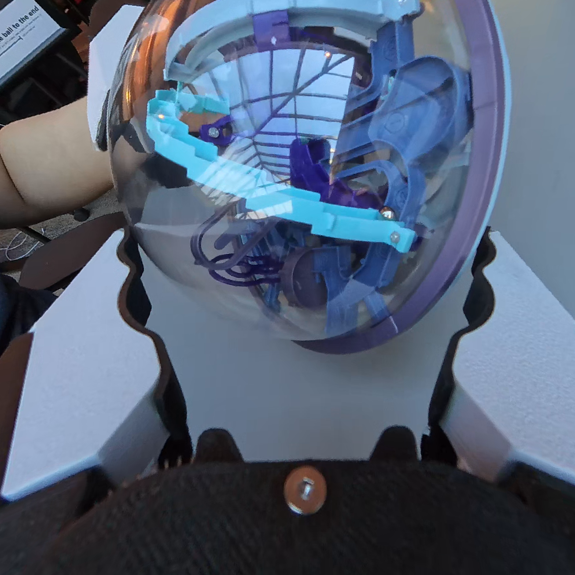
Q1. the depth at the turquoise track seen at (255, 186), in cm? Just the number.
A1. 9.7

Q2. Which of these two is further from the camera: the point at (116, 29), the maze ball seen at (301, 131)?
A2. point at (116, 29)

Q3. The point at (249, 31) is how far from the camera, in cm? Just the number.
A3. 9.4

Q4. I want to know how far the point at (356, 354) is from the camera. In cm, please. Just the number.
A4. 20.4

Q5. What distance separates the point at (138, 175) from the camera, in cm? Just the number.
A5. 11.3

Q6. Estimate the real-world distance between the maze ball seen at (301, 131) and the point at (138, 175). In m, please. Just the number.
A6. 0.055

